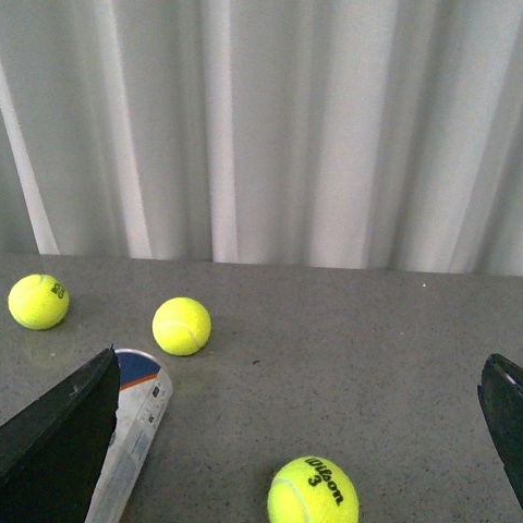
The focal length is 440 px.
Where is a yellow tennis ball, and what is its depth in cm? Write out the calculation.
Pixel: (314, 493)
Edge pixels: (269, 489), (354, 489)
Size in pixels = 354 − 269 = 85 px
Real size ≈ 6.3 cm
Distance from the camera = focal length × real size ÷ size in pixels = 440 × 6.3 ÷ 85 = 32.6 cm
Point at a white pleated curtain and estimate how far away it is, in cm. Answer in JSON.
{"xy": [268, 131], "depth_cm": 60.9}
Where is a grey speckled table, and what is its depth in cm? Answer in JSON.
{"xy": [399, 360], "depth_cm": 51.7}
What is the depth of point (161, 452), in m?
0.406
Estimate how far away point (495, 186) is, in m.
0.648
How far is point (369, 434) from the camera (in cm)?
42.5
